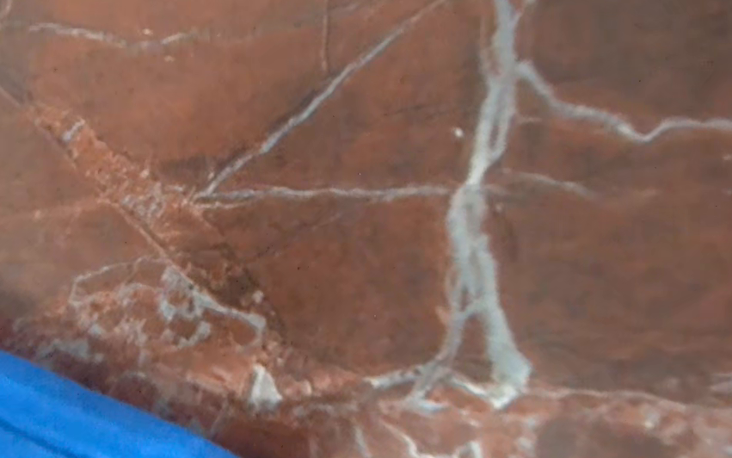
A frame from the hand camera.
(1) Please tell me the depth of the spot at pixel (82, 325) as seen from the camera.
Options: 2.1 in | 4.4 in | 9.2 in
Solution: 4.4 in
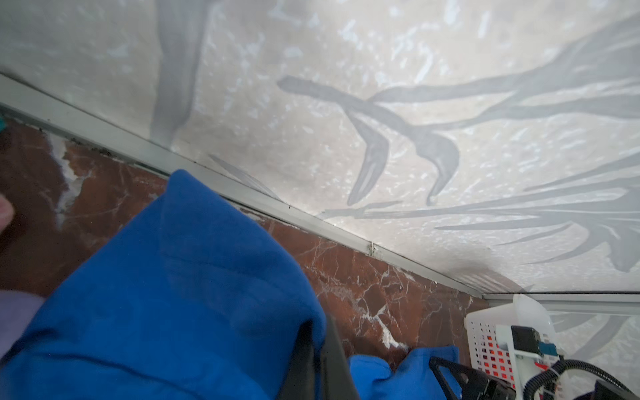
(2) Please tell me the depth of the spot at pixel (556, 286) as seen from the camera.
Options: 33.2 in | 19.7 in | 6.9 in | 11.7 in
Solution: 19.7 in
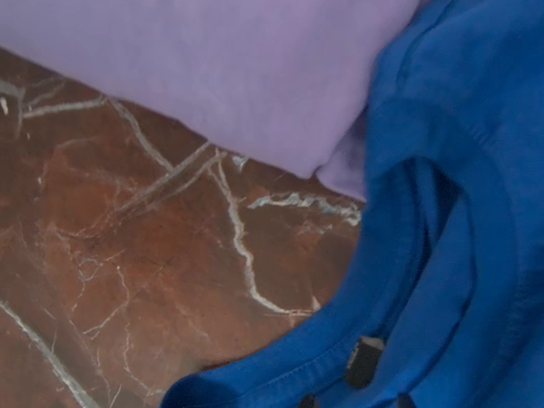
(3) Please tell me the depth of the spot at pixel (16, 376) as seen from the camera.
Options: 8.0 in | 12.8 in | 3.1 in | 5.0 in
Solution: 8.0 in
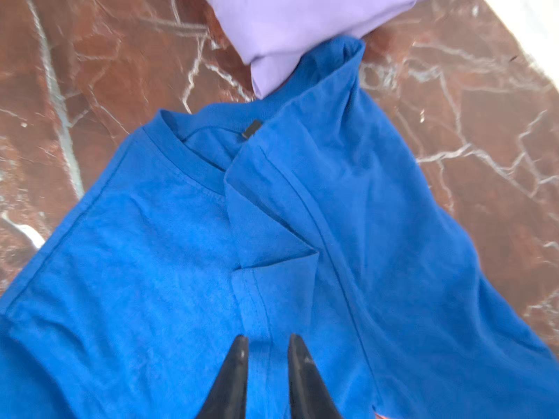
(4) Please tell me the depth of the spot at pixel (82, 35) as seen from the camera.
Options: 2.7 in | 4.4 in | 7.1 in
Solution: 7.1 in
